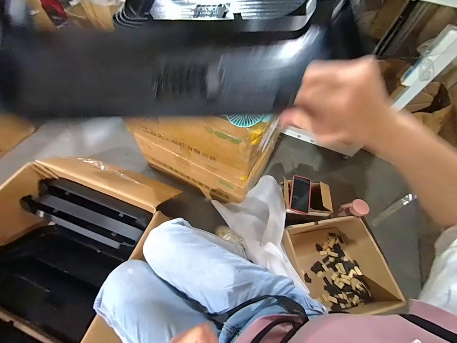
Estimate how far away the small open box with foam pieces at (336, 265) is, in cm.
77.7
